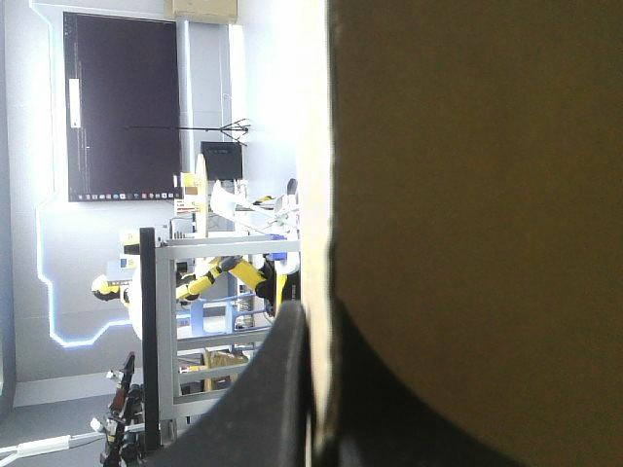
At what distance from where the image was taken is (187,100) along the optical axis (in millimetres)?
4735

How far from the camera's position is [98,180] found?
4.576 m

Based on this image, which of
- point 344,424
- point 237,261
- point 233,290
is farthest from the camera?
point 233,290

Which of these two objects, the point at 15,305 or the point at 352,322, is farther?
the point at 15,305

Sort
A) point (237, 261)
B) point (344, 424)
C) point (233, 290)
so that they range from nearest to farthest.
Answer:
point (344, 424) < point (237, 261) < point (233, 290)

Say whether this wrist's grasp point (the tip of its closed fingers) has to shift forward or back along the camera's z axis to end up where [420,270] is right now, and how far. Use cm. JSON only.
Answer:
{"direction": "back", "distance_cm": 3.5}

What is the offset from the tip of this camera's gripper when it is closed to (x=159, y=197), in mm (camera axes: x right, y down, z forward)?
(-1446, -153, 4579)

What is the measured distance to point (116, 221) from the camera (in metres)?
4.656

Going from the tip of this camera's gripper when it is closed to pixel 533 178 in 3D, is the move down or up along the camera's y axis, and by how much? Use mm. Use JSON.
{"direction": "up", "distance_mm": 37}

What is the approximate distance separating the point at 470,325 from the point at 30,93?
17.080ft

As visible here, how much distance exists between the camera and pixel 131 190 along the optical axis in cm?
464.1

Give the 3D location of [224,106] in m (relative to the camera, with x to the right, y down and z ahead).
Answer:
(-0.829, -1.030, 4.808)

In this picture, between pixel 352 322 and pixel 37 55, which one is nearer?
pixel 352 322

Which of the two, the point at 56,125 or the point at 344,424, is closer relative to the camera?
the point at 344,424

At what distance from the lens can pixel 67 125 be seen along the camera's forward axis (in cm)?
451.4

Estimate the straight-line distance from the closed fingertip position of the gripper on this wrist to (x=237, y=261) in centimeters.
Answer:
232.2

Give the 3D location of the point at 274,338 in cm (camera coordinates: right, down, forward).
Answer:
(-0.7, 2.6, 9.6)

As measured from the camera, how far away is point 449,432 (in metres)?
0.064

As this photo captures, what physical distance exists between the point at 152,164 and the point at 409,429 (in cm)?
487.1

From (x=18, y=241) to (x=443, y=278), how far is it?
16.939ft

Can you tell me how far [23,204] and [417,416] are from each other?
5141 mm

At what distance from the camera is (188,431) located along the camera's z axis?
0.067 m

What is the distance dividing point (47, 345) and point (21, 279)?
669mm

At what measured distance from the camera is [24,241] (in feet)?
14.756

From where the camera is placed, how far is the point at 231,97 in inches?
188.47

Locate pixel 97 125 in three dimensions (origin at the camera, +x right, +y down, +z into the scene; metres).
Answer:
(-1.971, -0.797, 4.561)

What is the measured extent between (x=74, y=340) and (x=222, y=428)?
5.206 metres
